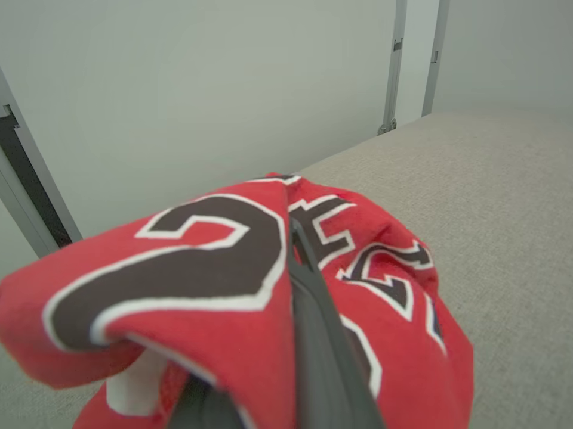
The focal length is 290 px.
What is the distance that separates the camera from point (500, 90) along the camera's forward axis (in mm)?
751

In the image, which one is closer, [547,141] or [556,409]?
[556,409]

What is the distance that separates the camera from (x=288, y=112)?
72.5 cm

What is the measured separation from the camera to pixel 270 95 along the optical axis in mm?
669

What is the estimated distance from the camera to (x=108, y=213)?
533 mm

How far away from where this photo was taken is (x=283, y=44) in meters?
0.636

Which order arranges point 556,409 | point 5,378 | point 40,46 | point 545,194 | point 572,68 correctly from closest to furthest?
point 556,409 < point 5,378 < point 545,194 < point 40,46 < point 572,68

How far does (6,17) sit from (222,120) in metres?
0.356

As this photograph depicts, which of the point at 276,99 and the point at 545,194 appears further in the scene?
the point at 276,99

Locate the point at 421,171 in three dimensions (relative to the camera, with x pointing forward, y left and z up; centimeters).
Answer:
(41.0, -18.8, 6.0)

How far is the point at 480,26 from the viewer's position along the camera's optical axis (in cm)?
72.5

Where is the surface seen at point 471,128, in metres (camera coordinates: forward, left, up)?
(0.556, -0.352, 0.164)

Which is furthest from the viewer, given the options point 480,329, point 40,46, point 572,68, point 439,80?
point 439,80

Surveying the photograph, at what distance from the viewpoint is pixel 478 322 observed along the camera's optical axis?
0.688ft

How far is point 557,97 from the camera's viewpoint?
668 millimetres

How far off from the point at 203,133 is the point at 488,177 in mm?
501

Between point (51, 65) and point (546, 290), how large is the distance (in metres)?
0.632

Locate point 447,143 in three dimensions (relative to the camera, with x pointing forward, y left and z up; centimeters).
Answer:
(49.4, -27.1, 12.0)

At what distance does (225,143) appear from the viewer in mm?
642

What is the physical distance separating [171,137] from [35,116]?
0.684ft

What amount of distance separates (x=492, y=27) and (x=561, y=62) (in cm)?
18.0

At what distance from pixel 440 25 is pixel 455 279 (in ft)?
2.772

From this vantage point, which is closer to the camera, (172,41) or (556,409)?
(556,409)
